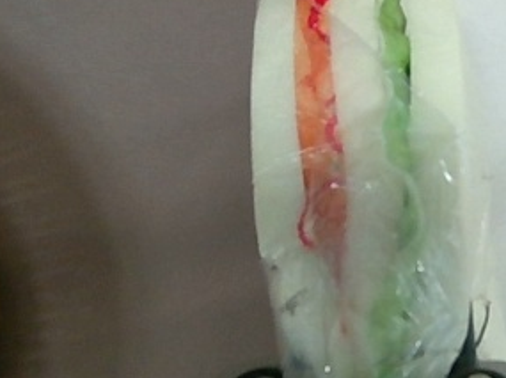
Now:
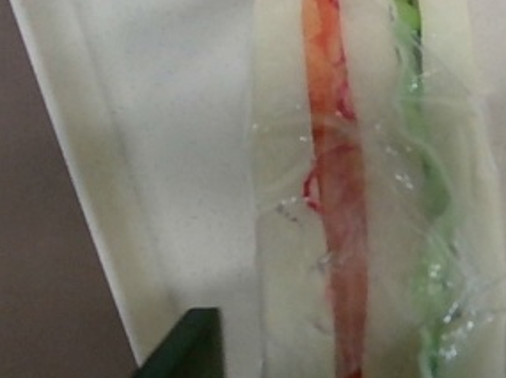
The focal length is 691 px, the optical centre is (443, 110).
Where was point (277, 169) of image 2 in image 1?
moved
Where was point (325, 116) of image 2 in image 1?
moved
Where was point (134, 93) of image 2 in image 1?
hidden
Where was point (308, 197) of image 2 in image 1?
moved
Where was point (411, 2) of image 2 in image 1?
moved
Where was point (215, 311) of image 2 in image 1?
on the gripper
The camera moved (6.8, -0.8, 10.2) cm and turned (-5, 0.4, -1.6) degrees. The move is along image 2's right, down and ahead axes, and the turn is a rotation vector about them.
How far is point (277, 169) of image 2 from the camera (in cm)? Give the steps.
Match in image 1: it moved, so can't triangulate
Depth ≈ 13.7 cm
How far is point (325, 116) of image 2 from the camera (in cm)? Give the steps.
Match in image 1: it moved, so can't triangulate
Depth ≈ 13.4 cm
